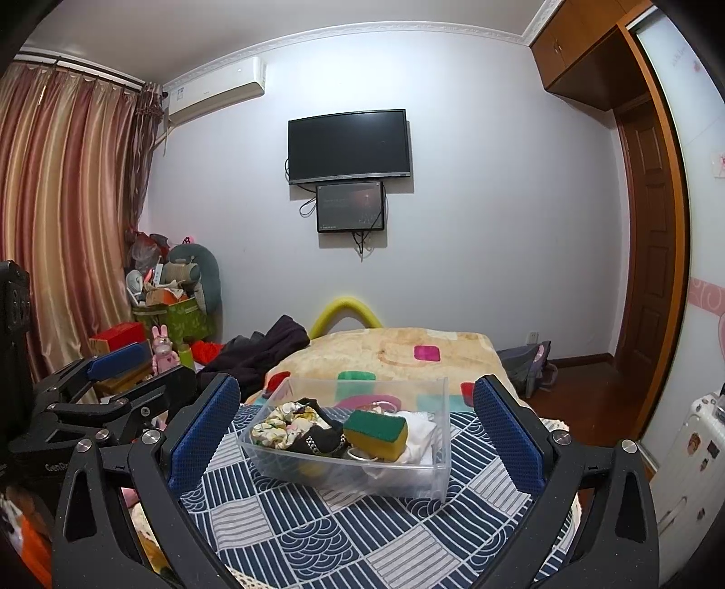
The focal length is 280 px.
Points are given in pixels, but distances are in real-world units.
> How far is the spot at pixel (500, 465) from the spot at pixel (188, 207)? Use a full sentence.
As the crow flies, the spot at pixel (500, 465) to the spot at pixel (188, 207) is 2.26 m.
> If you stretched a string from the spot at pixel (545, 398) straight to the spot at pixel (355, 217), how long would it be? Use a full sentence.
The direct distance between the spot at pixel (545, 398) and the spot at pixel (355, 217) works out to 1.62 m.
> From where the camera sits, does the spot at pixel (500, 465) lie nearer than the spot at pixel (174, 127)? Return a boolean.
True
